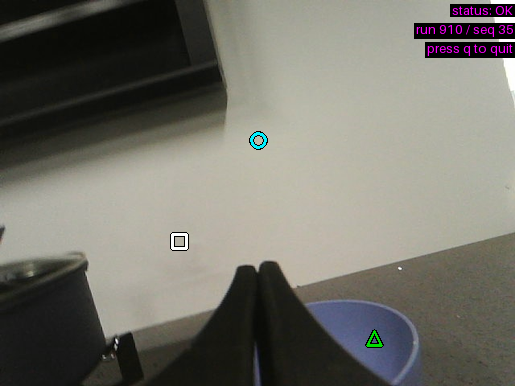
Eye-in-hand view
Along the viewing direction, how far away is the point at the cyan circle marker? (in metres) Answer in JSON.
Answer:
{"estimate_m": 0.602}
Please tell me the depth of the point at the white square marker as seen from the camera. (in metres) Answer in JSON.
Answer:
{"estimate_m": 0.608}
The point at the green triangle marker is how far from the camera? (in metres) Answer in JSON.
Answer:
{"estimate_m": 0.304}
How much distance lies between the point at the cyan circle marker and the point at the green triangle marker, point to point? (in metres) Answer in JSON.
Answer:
{"estimate_m": 0.362}
